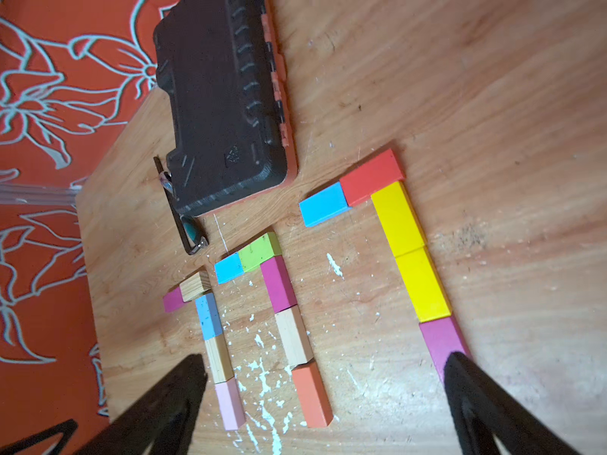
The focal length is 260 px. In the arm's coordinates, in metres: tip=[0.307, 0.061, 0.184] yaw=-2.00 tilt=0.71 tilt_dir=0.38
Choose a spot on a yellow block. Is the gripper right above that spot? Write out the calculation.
Yellow block: at (415, 266)
Where the gripper would land: (421, 284)
Offset right in the picture ≈ -0.005 m
Offset up in the picture ≈ 0.015 m
Picture right, in the arm's axes = (cos(yaw), sin(yaw)) = (cos(-2.00), sin(-2.00)) = (-0.416, -0.909)
Picture up, in the arm's axes = (-sin(yaw), cos(yaw)) = (0.909, -0.416)
Move = offset right · picture right + offset up · picture up = -0.005 · (-0.416, -0.909) + 0.015 · (0.909, -0.416) = (0.016, -0.002) m
New position = tip + move = (0.307, 0.061) + (0.016, -0.002) = (0.323, 0.059) m
Distance to move = √(0.016² + (-0.002)²) = 0.016 m
Lined up (within 0.02 m)? 0.016 < 0.02, so yes
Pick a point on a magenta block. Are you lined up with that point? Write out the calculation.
Magenta block: at (274, 269)
Where the gripper would land: (421, 284)
Offset right in the picture ≈ -0.176 m
Offset up in the picture ≈ -0.004 m
Picture right, in the arm's axes = (cos(yaw), sin(yaw)) = (cos(-2.00), sin(-2.00)) = (-0.416, -0.909)
Picture up, in the arm's axes = (-sin(yaw), cos(yaw)) = (0.909, -0.416)
Move = offset right · picture right + offset up · picture up = -0.176 · (-0.416, -0.909) + (-0.004) · (0.909, -0.416) = (0.070, 0.162) m
New position = tip + move = (0.307, 0.061) + (0.070, 0.162) = (0.377, 0.223) m
Distance to move = √(0.070² + 0.162²) = 0.176 m
Lined up (within 0.02 m)? 0.176 ≥ 0.02, so no
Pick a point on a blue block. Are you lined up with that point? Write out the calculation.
Blue block: at (327, 204)
Where the gripper would land: (421, 284)
Offset right in the picture ≈ -0.098 m
Offset up in the picture ≈ 0.071 m
Picture right, in the arm's axes = (cos(yaw), sin(yaw)) = (cos(-2.00), sin(-2.00)) = (-0.416, -0.909)
Picture up, in the arm's axes = (-sin(yaw), cos(yaw)) = (0.909, -0.416)
Move = offset right · picture right + offset up · picture up = -0.098 · (-0.416, -0.909) + 0.071 · (0.909, -0.416) = (0.105, 0.060) m
New position = tip + move = (0.307, 0.061) + (0.105, 0.060) = (0.412, 0.121) m
Distance to move = √(0.105² + 0.060²) = 0.121 m
Lined up (within 0.02 m)? 0.121 ≥ 0.02, so no
